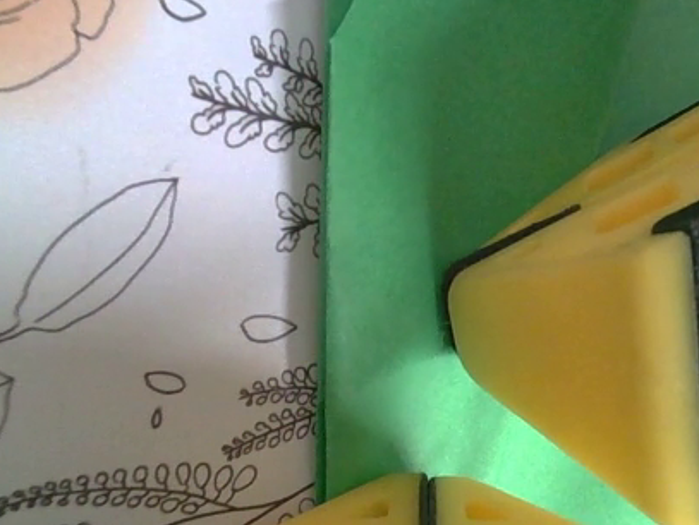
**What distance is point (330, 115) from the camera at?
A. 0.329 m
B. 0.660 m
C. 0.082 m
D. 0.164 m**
C.

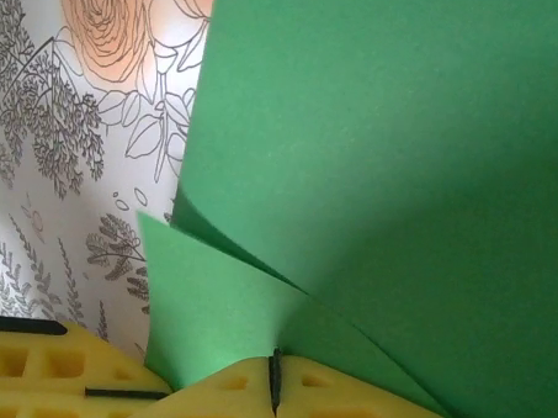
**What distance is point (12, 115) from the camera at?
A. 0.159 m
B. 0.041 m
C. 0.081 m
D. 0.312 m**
A.

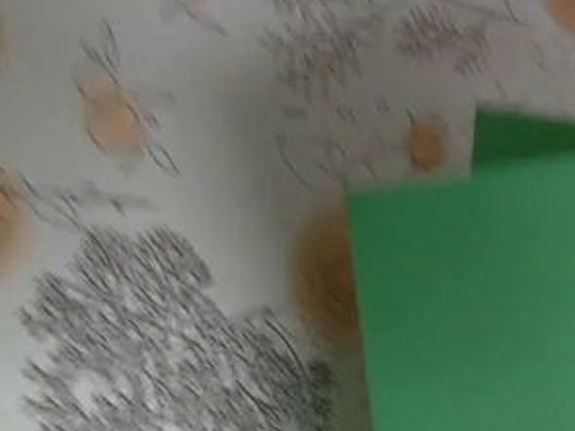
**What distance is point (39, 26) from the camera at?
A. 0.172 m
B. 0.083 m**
A.

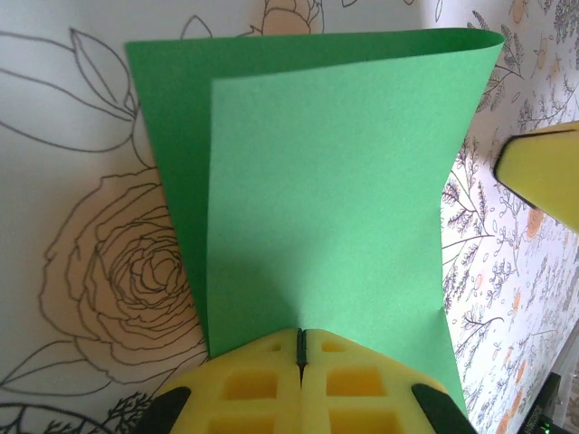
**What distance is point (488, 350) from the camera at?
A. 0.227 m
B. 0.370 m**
A.

